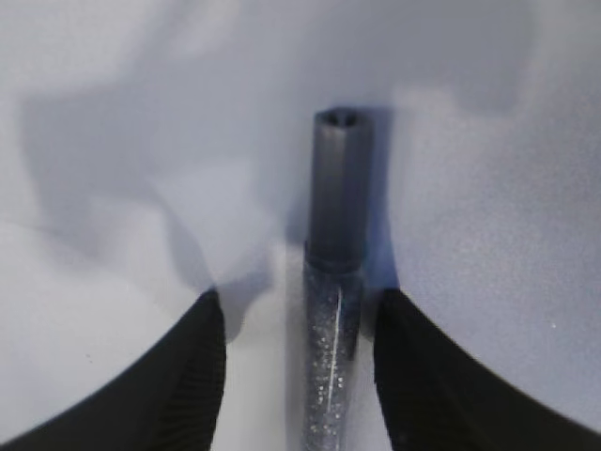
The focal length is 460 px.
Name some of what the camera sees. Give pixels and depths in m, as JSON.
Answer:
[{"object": "glue stick", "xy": [333, 311], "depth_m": 0.106}]

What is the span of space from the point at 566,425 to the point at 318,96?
6.8cm

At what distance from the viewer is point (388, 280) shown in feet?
0.376

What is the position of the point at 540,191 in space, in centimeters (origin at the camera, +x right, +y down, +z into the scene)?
(5.2, -0.4, 10.1)

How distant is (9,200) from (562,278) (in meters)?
0.131

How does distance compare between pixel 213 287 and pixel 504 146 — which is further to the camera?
pixel 213 287

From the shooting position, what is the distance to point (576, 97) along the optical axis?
0.091m

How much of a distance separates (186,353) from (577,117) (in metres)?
0.089

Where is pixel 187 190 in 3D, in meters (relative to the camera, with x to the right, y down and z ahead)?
(-0.026, -0.004, 0.104)

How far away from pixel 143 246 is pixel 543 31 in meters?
0.096

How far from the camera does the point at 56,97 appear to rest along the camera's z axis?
0.308 ft

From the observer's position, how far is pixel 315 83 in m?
0.091

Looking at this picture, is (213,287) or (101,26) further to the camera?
(213,287)

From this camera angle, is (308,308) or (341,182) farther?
(308,308)

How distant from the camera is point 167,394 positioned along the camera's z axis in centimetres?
7.4

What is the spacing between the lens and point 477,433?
62 millimetres

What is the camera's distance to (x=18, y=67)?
9.1cm

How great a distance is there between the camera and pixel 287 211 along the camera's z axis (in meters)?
0.106
